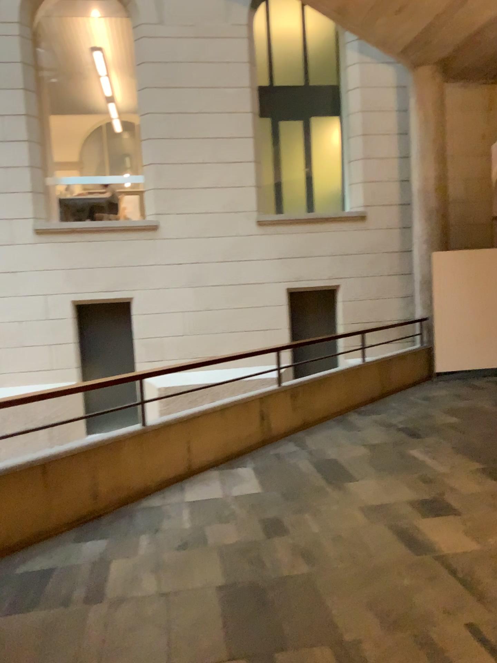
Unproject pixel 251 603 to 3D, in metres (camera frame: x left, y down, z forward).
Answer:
(-0.01, 1.36, 2.72)

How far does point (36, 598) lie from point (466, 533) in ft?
8.15

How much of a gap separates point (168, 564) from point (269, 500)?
3.56 ft

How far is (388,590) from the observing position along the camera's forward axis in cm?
276

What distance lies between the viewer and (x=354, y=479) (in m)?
4.33

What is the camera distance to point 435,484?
411 cm

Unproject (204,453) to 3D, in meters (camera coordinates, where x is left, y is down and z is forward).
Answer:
(0.40, 1.10, 4.86)

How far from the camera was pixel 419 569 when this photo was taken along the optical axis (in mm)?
2943

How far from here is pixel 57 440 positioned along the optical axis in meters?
3.91

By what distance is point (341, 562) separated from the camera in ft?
10.1

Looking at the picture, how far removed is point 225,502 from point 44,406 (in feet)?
4.82

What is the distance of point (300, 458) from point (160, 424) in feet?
4.29

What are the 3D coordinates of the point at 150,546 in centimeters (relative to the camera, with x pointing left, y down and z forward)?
(62, 135, 341)

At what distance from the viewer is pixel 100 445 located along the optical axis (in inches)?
160

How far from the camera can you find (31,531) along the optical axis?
3609 millimetres

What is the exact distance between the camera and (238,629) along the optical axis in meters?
2.52
